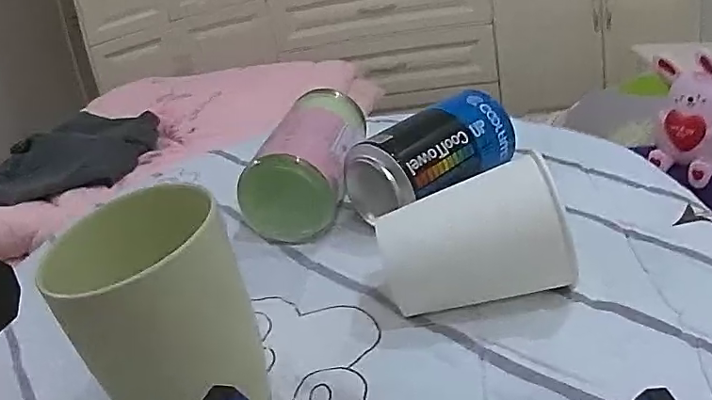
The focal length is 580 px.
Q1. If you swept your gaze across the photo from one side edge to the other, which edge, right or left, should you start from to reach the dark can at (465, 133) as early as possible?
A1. right

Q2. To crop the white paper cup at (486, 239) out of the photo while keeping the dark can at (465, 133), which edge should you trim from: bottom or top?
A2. bottom

